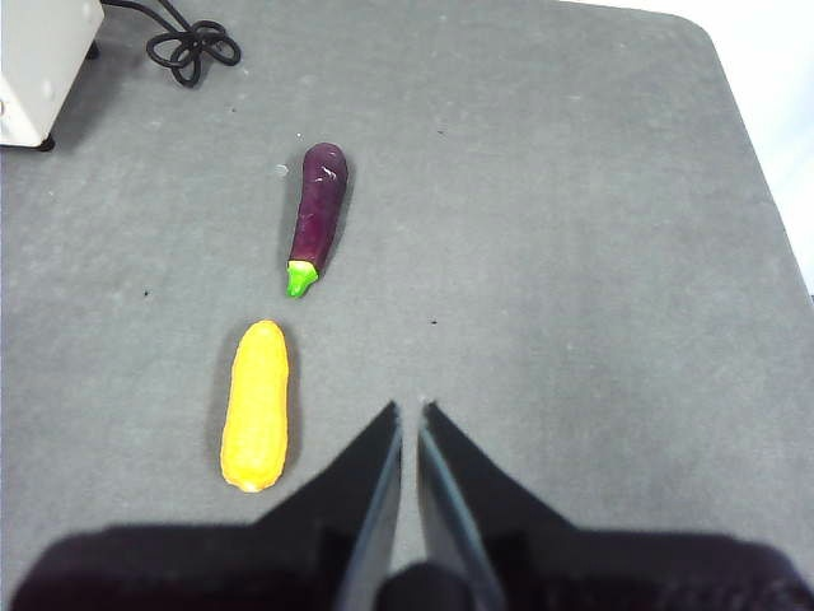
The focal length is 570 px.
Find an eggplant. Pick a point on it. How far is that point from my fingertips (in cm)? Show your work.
Where the fingertips would meet: at (416, 414), depth: about 13.4 cm
Eggplant: at (323, 164), depth: about 53.2 cm
Ahead = object depth - fingertip depth = 53.2 - 13.4 = 39.8 cm
Right of the fingertips: about -8.7 cm
Down from the fingertips: about -15.4 cm
Straight-line distance = sqrt(ahead^2 + right^2 + down^2) = sqrt(39.8^2 + (-8.7)^2 + (-15.4)^2) = 43.6 cm
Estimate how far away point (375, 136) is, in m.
0.618
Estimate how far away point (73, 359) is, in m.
0.447
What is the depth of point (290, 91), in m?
0.636
